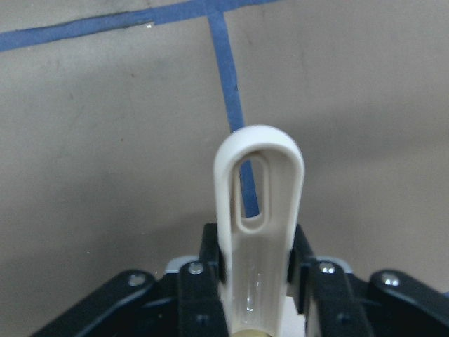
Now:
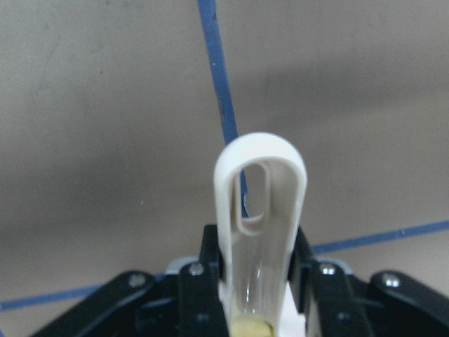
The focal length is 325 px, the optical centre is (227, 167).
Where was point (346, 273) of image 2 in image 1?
on the gripper
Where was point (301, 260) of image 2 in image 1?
on the gripper
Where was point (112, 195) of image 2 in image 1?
[125, 265]
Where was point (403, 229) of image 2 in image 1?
hidden
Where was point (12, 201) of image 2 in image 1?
[19, 271]
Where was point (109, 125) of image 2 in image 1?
[126, 192]
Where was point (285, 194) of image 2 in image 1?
moved
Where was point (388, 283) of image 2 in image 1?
on the gripper
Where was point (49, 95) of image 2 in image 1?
[68, 163]
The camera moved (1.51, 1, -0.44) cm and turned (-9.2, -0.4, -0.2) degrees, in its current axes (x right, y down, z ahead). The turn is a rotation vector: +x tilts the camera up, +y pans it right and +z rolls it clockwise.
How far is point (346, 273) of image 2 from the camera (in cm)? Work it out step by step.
Same point in image 1: it moves with the camera, so can't triangulate
Estimated depth ≈ 10.5 cm
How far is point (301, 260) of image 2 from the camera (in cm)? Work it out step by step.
Same point in image 1: it moves with the camera, so can't triangulate
Estimated depth ≈ 12.4 cm
